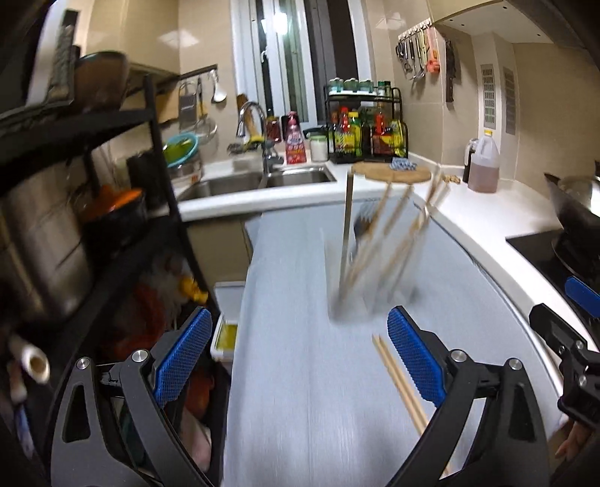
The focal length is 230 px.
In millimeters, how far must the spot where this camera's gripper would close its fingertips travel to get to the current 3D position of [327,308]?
266

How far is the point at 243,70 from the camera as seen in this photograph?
1.027 m

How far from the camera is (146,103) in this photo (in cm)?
49.1

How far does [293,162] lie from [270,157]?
15.2 cm

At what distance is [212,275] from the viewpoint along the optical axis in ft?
2.917

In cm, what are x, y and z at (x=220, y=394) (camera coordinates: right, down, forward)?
(-32.5, 60.8, 74.7)

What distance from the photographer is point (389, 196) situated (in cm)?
74.4

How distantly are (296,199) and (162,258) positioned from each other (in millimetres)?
569

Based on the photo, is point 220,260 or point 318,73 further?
point 318,73

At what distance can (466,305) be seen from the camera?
33.0 centimetres

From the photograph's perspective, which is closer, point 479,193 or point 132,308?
point 132,308

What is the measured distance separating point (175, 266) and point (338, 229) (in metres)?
0.634

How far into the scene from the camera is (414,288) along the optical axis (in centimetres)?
39.2

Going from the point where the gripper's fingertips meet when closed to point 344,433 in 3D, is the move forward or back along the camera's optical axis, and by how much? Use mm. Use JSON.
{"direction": "forward", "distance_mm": 67}

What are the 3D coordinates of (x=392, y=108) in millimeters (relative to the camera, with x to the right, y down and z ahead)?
(505, -742, 1035)

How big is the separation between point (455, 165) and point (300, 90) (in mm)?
916

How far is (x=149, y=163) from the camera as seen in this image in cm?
70.1

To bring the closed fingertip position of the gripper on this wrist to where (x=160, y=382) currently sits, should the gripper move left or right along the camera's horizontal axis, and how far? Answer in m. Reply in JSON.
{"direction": "left", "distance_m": 0.048}

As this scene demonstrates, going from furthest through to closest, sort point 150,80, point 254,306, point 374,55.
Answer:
point 374,55, point 150,80, point 254,306

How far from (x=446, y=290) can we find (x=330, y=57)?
4.350 ft

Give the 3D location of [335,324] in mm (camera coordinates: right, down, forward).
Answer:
(55, 128, 351)

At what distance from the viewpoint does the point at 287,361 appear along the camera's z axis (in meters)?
0.297

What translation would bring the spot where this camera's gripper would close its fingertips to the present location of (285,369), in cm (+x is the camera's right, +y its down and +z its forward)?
(-2.1, 13.9, 15.5)

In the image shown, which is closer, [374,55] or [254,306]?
[254,306]

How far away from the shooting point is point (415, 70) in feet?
2.448

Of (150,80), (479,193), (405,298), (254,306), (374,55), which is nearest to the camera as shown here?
(405,298)

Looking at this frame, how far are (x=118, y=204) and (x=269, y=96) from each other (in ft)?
3.435
